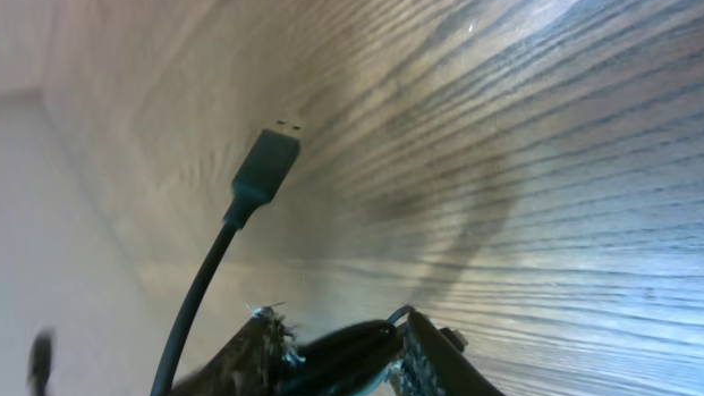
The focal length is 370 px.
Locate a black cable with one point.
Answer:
(341,354)

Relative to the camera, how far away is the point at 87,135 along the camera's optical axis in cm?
60.3

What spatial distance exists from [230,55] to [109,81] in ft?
0.912

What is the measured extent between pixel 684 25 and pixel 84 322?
945mm

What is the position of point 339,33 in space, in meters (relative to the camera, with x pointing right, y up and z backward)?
(-0.007, 0.091, -0.203)

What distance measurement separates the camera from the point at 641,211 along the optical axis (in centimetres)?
14.6

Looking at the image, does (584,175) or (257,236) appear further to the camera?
(257,236)

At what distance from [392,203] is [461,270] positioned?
0.186 ft

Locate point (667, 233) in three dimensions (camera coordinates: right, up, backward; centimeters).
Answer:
(12.3, -1.4, -14.4)

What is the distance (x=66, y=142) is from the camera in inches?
28.65

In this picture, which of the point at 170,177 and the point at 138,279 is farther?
the point at 138,279

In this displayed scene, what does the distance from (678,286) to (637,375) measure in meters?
0.054

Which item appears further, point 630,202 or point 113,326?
point 113,326

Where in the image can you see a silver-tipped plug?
(266, 162)

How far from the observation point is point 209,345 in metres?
0.643

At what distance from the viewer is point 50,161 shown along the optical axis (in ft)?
2.388

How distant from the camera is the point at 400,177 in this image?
217 mm

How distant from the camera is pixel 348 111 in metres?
0.222

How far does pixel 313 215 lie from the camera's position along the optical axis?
287 mm
